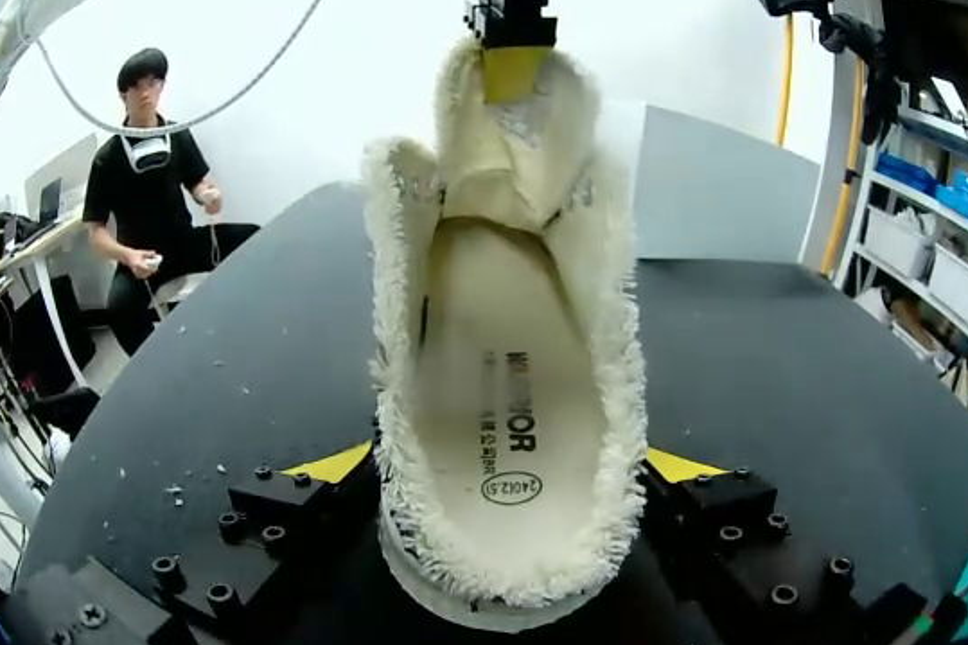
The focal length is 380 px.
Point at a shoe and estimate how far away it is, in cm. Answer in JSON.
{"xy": [510, 367], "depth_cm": 14.5}
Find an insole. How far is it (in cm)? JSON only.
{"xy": [507, 405], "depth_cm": 13.1}
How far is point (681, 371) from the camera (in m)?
0.189
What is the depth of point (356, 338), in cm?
19.8
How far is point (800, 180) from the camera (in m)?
0.322
